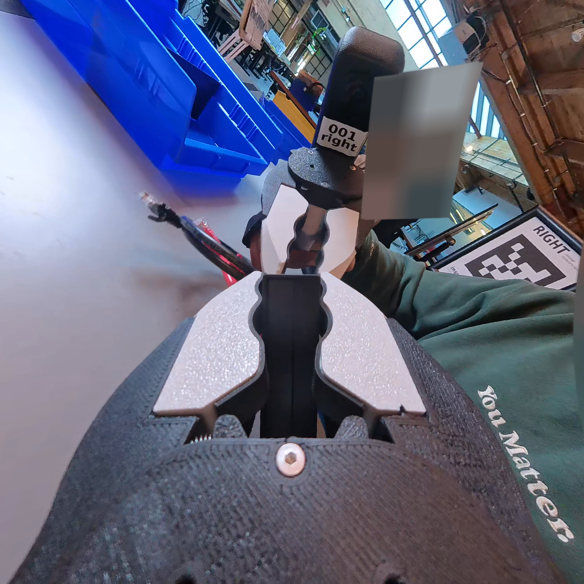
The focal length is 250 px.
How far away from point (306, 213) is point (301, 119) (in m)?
1.412

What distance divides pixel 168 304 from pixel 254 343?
15.1cm

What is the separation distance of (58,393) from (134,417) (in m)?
0.111

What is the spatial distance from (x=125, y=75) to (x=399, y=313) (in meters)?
0.494

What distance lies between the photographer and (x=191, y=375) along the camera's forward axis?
0.235ft

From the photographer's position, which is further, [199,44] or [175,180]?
[199,44]

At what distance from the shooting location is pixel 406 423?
6.0 cm

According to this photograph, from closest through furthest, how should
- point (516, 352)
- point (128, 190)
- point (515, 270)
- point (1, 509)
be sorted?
point (1, 509) < point (128, 190) < point (516, 352) < point (515, 270)

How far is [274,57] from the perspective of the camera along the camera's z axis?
4.970 meters

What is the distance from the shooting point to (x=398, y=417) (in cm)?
6.2

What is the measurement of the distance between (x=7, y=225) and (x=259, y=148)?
36.3 cm

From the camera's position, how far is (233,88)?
41.1 cm

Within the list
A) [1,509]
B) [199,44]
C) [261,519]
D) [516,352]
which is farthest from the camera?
[199,44]

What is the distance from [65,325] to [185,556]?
0.163 meters

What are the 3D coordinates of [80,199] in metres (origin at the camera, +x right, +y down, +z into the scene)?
(-0.172, -0.075, 0.199)

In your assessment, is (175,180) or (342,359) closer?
(342,359)

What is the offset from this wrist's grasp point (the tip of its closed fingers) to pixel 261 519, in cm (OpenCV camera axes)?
(-0.5, 4.8, -10.2)

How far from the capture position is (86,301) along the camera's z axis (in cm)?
16.2

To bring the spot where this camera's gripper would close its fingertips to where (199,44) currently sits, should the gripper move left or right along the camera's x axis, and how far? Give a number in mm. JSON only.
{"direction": "left", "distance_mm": 154}

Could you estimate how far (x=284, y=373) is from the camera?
11.4 cm

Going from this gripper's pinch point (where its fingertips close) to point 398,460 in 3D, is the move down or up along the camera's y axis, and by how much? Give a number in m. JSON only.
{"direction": "down", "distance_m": 0.043}

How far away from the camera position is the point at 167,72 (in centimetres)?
23.6

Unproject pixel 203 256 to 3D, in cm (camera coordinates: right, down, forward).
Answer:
(-9.5, -3.8, 26.4)

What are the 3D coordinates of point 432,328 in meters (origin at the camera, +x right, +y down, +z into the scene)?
(0.235, 0.061, 0.410)

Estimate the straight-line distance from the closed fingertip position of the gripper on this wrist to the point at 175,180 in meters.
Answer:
0.250

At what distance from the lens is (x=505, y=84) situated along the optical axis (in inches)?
149.30
